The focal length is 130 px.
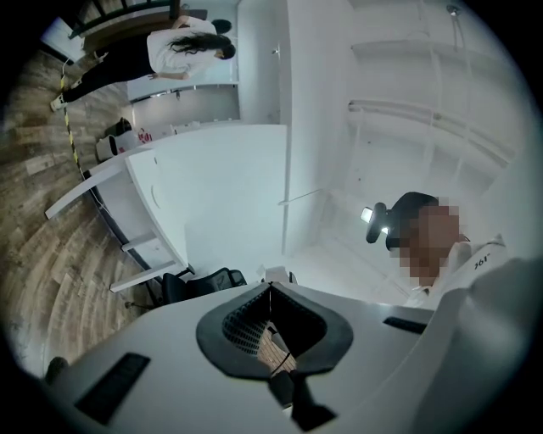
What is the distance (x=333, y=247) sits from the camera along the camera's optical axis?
2372mm

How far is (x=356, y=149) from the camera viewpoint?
5.256ft

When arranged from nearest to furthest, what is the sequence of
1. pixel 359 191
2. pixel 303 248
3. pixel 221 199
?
pixel 221 199 → pixel 359 191 → pixel 303 248

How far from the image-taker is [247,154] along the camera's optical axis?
1.148 meters

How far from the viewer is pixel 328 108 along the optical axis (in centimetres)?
127.1

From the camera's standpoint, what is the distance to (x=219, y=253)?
1.513m

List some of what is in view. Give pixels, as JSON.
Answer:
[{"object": "person", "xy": [183, 43]}]

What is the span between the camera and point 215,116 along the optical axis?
5.853 feet

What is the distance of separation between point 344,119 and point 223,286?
2754 mm

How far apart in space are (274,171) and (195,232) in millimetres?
1088

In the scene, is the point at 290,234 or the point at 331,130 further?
the point at 290,234

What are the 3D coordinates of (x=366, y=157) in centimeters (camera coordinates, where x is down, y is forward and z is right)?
(-86.6, 152.6, 139.0)

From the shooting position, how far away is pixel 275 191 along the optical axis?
1548 mm

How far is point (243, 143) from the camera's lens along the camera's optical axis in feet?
3.536

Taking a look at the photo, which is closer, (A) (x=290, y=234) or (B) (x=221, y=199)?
(B) (x=221, y=199)

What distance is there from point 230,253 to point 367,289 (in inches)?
94.46

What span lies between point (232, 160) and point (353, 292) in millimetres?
2620

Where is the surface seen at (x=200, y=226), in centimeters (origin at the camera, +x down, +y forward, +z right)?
(10.8, 122.9, -73.6)
